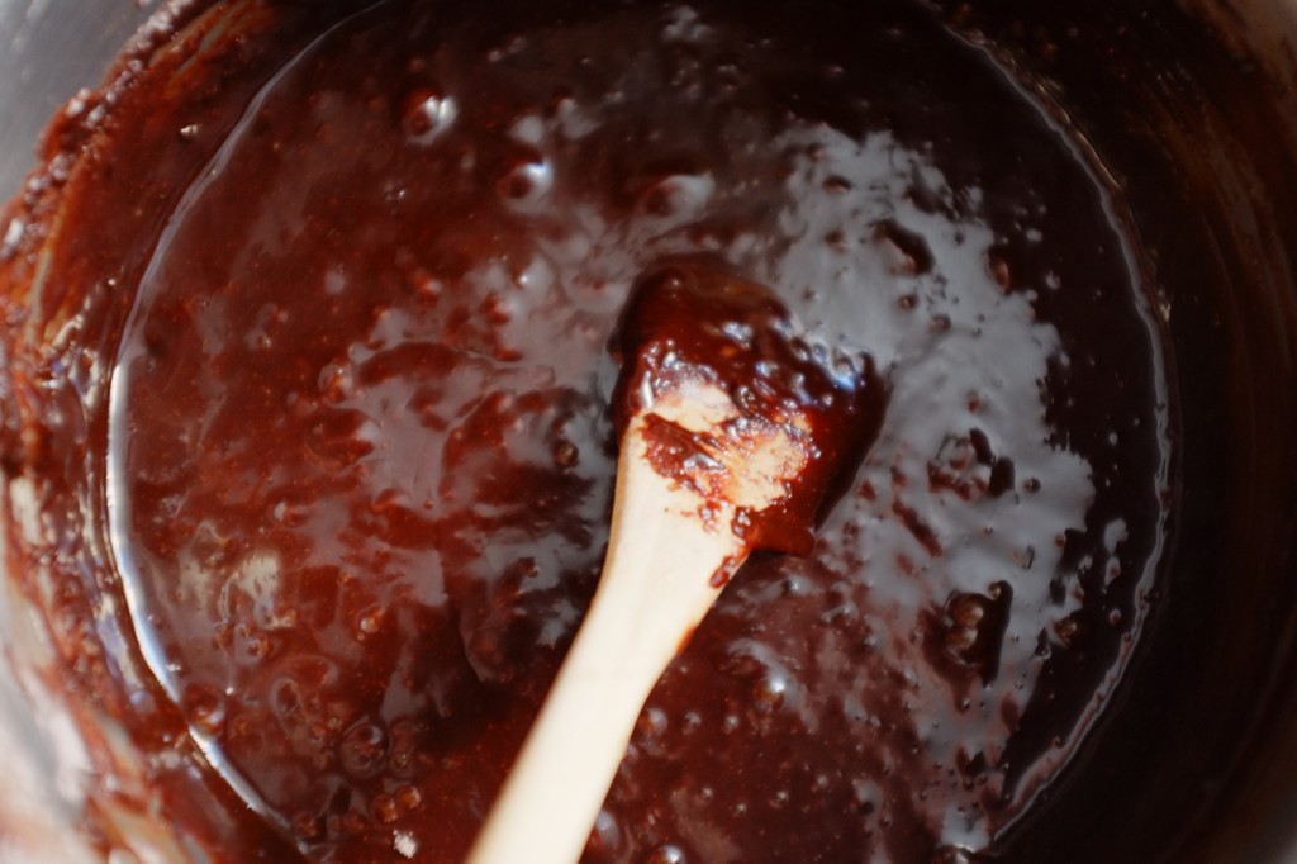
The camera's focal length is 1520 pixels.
The width across the wooden spoon handle works out to 1.7 cm.
In this image, the depth of the wooden spoon handle is roughly 30.0 cm.
